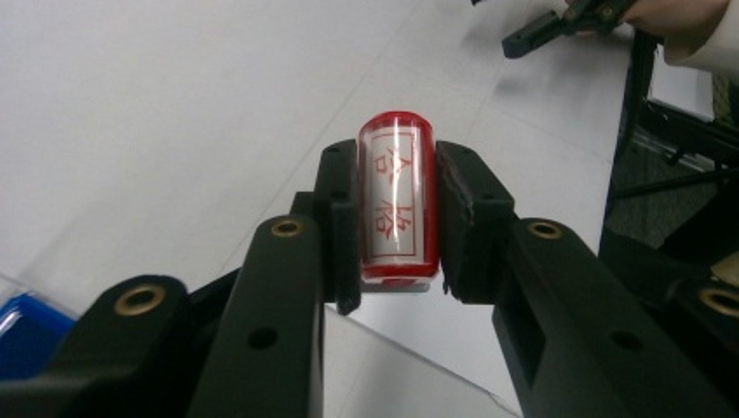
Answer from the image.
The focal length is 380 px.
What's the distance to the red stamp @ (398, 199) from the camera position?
10.1 cm.
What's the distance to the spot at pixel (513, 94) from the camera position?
31.0 cm.
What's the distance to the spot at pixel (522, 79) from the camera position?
32.2 cm.
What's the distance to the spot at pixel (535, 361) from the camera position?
7.1 cm.
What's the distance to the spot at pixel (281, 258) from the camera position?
7.0 cm.
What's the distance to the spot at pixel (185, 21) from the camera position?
29.8 cm.
